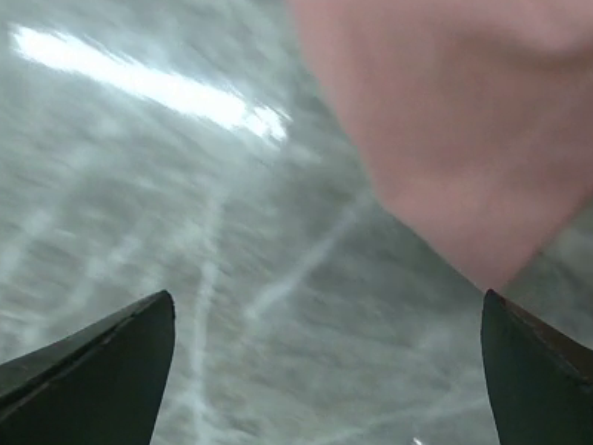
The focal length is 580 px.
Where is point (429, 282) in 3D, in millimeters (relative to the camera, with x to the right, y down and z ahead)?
(45, 20, 194)

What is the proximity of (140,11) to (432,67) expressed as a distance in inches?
3.53

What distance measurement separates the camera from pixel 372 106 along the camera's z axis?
17.7 centimetres

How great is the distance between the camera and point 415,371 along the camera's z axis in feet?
0.680

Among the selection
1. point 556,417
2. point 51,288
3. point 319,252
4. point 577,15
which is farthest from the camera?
point 51,288

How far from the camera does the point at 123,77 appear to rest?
0.626 feet

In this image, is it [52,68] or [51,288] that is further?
[51,288]

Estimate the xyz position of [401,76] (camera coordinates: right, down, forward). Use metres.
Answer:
(0.031, -0.043, 0.172)

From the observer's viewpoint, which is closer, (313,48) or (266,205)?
(313,48)

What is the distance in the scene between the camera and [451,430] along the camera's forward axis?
0.700ft

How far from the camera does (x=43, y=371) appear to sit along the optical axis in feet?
0.317

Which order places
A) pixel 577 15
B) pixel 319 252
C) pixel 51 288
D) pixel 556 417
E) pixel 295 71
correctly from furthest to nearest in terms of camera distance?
pixel 51 288, pixel 319 252, pixel 295 71, pixel 577 15, pixel 556 417

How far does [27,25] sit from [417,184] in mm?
133

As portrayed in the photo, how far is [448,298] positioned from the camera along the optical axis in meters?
0.194

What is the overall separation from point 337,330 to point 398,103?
3.27 inches

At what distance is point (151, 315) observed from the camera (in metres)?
0.136

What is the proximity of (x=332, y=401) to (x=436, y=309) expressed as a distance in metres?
0.056

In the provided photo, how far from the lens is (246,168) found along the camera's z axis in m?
0.193

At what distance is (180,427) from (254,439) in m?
0.031

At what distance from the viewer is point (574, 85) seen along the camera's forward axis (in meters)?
0.162

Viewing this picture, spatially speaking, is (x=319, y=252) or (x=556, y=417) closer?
(x=556, y=417)

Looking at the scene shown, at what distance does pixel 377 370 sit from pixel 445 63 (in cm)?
11.0

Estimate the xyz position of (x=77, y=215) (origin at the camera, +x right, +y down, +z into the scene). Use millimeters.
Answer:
(-77, -2, 213)
